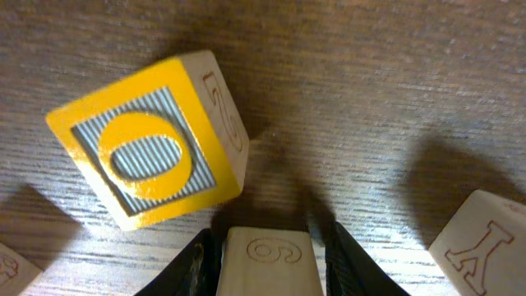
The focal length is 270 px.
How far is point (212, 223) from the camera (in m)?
0.10
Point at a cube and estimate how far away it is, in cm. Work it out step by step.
Position in the image: (150, 134)
Edges: (125, 78), (185, 212)
Size in the image = √((185 − 125)² + (212 − 78)²) = 147 px
True size ≈ 3.0 cm
Distance from the camera = focal length × true size ÷ size in the image = 270 × 3.0 ÷ 147 = 5.5 cm
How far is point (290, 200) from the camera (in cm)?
9.2
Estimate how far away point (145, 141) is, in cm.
5.3
